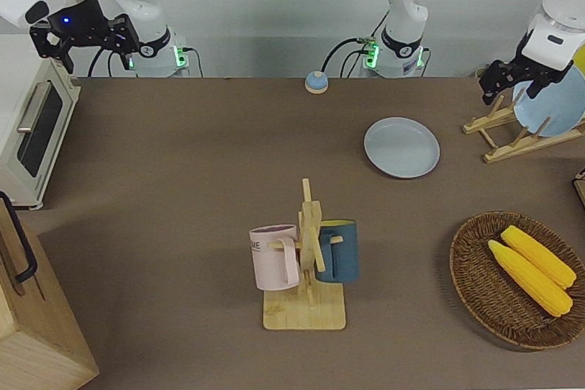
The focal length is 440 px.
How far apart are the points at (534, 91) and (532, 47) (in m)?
0.213
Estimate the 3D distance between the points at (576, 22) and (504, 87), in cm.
17.1
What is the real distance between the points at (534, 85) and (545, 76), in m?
0.055
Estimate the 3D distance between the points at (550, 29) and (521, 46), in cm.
7.8
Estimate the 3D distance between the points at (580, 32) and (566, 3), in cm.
5.2
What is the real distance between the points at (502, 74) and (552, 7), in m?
0.133
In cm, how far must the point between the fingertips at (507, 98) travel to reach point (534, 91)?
4.8
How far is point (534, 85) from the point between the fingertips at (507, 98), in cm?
5.1
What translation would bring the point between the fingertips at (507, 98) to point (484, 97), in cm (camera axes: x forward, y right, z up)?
-2.1, -5.4, 0.0
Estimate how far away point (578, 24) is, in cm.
63.9
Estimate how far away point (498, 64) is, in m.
0.760
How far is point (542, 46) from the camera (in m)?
0.656
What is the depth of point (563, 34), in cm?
65.5
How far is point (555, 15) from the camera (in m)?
0.649
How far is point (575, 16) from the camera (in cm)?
63.4
